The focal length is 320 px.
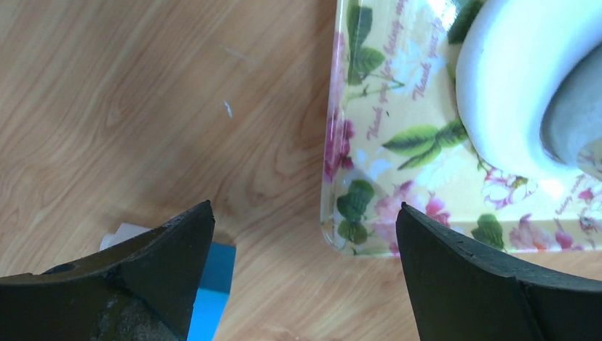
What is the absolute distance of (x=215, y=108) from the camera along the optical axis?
0.134 meters

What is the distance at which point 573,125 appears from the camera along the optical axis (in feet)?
0.415

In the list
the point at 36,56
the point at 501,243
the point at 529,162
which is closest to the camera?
the point at 36,56

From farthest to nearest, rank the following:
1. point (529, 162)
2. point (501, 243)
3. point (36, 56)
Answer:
point (501, 243) → point (529, 162) → point (36, 56)

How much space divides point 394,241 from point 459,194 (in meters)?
0.042

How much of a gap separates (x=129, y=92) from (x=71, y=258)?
98 mm

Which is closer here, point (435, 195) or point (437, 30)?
point (437, 30)

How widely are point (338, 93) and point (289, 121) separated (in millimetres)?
28

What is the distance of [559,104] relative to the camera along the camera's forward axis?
0.132 metres

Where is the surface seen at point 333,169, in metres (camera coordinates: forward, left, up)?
(0.139, -0.014, 0.000)

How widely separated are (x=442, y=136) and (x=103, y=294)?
140mm

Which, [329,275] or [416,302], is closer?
[416,302]

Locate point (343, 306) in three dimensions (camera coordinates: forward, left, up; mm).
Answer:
(199, -27, -87)

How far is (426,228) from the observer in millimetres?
110

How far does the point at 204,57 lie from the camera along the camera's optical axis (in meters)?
0.124

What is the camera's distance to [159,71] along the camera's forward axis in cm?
12.5

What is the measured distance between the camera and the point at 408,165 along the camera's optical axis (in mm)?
151

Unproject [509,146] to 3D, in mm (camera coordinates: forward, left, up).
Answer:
(138, -93, 11)

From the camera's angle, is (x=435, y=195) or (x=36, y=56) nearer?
(x=36, y=56)

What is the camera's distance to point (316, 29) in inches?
4.83

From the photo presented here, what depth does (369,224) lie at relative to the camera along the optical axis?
165mm

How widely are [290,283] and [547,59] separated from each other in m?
0.165

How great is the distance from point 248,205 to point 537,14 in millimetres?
142
